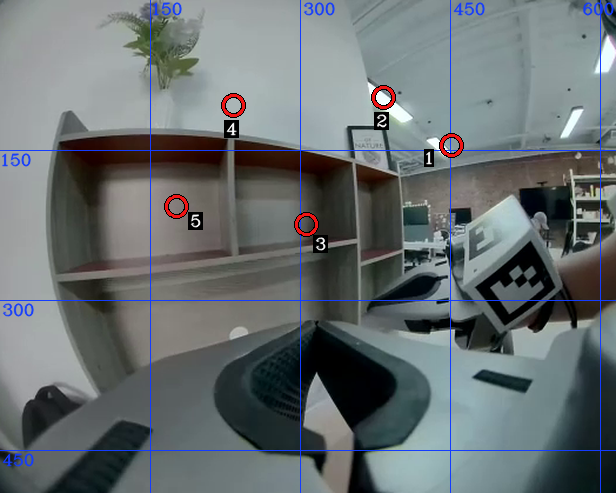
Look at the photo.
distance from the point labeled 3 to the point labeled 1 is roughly 5331 millimetres
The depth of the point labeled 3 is 546 millimetres.
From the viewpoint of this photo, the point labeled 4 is 385 millimetres away.
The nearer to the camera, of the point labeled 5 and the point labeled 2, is the point labeled 5.
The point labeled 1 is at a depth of 3412 millimetres.
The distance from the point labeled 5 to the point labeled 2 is 2346 millimetres.
